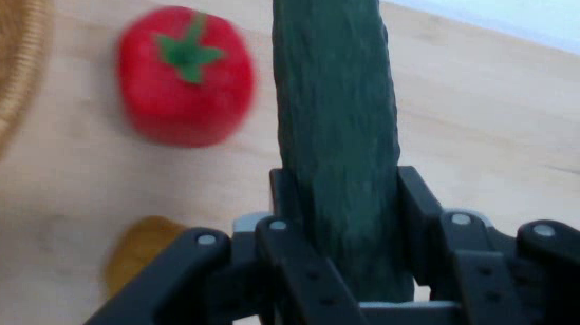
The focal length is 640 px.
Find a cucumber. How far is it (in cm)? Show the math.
Position in the image: (336, 89)
Edges: (278, 107), (394, 97)
Span in the image = sqrt((394 - 278)**2 + (107 - 97)**2) = 116 px
Real span ~ 3.4 cm
Distance from the camera = focal length * real span / span in the image = 640 * 3.4 / 116 = 18.8 cm
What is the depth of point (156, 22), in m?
0.328
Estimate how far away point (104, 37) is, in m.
0.391
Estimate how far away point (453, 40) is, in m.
0.409
